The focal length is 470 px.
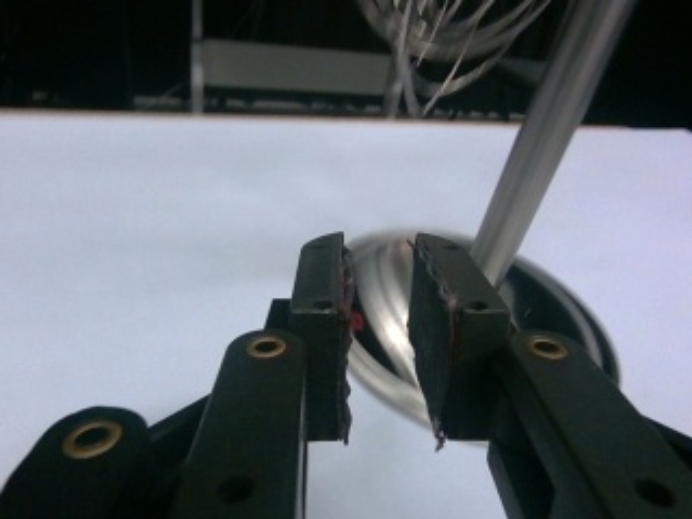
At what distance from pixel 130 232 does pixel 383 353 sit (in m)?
0.14

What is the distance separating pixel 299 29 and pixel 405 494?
1.86 metres

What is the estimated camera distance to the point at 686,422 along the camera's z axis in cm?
20.0

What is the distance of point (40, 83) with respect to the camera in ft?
5.26

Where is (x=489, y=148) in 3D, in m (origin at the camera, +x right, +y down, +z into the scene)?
(0.133, -0.104, 0.439)

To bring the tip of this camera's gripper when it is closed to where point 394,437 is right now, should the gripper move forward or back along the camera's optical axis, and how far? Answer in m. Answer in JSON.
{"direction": "forward", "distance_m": 0.055}

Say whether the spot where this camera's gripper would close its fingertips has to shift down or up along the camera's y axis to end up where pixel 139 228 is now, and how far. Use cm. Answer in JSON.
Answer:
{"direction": "up", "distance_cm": 2.3}

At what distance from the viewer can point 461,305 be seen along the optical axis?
76mm

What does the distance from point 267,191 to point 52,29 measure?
160.0 centimetres

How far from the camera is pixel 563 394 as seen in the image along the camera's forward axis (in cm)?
6.1

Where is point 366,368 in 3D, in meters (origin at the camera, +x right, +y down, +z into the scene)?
(0.008, 0.044, 0.188)

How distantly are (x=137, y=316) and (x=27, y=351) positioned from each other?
0.131 ft

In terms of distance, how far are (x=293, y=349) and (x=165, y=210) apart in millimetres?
212

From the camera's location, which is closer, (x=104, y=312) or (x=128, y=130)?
(x=104, y=312)

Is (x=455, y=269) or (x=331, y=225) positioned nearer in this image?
(x=455, y=269)

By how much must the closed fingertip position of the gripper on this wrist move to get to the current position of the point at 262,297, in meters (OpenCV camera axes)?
(-0.046, 0.011, 0.102)

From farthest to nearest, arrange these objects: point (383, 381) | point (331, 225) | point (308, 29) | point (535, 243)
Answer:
point (308, 29) > point (535, 243) > point (331, 225) > point (383, 381)

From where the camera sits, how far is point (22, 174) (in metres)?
0.26

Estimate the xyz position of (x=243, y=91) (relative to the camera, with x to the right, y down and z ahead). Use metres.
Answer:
(-0.352, -0.574, 1.591)

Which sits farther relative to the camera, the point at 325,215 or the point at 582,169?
the point at 582,169

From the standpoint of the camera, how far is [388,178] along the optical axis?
343 millimetres

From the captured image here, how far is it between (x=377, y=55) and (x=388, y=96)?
0.493 ft

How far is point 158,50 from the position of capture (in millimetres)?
1712

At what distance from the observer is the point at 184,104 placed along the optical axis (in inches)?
72.33

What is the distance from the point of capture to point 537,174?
7.12 inches

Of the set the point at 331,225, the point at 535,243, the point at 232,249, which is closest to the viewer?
the point at 232,249

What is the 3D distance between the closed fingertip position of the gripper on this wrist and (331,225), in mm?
167
